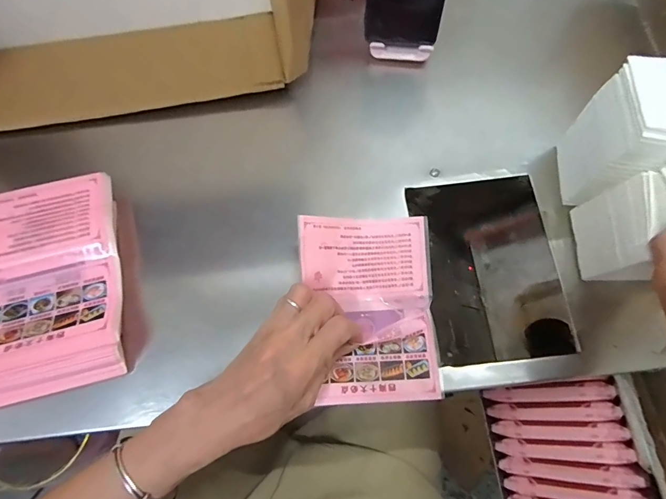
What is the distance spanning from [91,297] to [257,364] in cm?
16.1

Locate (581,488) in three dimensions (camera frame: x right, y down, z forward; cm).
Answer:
(22.8, 22.0, 33.0)

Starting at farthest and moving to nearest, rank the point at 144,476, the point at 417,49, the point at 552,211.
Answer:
the point at 417,49, the point at 552,211, the point at 144,476

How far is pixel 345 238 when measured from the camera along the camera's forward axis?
1.133 feet

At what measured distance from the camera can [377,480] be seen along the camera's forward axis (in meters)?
0.426

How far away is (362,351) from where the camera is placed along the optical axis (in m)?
0.319

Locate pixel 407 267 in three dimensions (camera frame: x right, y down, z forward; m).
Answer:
(0.066, 0.017, 0.329)

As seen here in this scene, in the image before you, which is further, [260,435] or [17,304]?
[17,304]

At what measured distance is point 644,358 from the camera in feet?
1.025

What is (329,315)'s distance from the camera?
0.947 feet

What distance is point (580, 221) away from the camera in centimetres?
34.3

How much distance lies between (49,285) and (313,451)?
345 mm

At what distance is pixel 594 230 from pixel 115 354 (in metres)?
0.414

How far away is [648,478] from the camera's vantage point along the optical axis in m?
0.303

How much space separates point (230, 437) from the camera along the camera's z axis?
0.259 metres

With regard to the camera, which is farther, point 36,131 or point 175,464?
point 36,131

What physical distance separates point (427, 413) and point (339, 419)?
121 millimetres

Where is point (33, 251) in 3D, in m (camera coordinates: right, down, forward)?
(-0.259, 0.002, 0.327)

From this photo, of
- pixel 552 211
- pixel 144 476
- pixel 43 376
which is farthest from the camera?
pixel 552 211

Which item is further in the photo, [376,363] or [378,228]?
[378,228]

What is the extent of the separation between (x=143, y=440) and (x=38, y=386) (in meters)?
0.101

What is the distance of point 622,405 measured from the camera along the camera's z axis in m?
0.327

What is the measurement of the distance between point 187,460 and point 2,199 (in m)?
0.286
